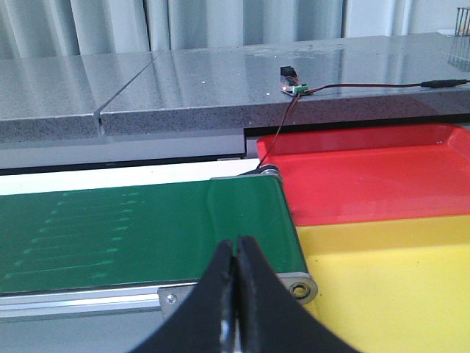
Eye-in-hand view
Which way, up or down in the image, would the yellow tray @ (392, 279) have to slide to end up at the red tray @ (345, 176)?
up
Seen in this image, does the yellow tray @ (392, 279) lie right or left of the gripper?
right
Please say which way the red tray @ (345, 176) must be moved horizontally for it to be centred in this photo.
left
Compared with the red tray @ (345, 176), is the yellow tray @ (392, 279) farther from the camera or closer to it?
closer
